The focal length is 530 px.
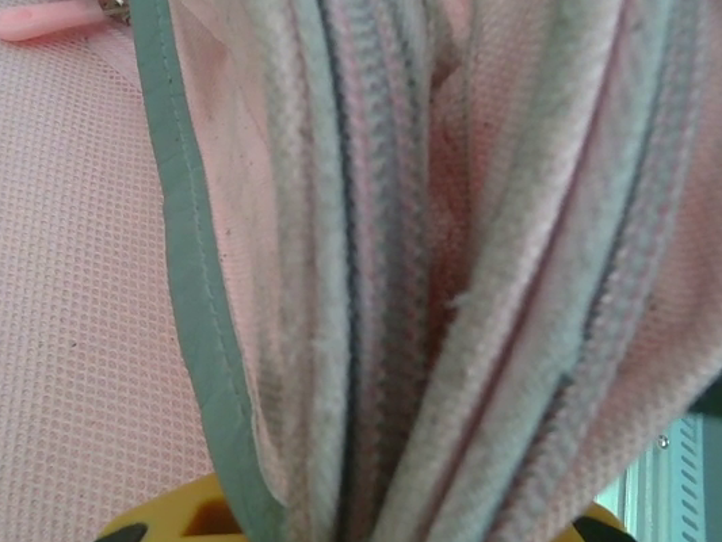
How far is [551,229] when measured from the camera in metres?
0.06

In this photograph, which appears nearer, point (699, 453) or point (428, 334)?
point (428, 334)

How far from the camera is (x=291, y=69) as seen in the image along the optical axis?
0.07 metres

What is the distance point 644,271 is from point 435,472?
3.6 cm

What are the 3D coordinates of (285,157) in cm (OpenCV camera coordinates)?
(-1.0, -1.5, 6.9)

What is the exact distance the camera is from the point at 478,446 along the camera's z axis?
66 mm

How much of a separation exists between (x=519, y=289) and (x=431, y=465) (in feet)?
0.08

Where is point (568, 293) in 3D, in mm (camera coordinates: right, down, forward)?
(25, 3, 63)

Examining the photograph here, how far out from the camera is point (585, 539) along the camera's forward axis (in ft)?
0.19

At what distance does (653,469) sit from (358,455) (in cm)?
38.9

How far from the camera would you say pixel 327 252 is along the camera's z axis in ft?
0.22

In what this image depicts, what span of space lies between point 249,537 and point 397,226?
1.67 inches

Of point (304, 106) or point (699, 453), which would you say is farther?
point (699, 453)

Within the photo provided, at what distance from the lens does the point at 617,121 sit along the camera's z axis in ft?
0.21

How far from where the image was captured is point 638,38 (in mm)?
63

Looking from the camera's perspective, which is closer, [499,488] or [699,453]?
[499,488]

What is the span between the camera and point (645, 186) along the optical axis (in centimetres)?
6.5

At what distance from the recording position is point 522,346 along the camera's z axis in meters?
0.07

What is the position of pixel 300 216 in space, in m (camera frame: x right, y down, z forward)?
(-0.008, -0.007, 0.070)

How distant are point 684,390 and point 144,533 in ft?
0.21
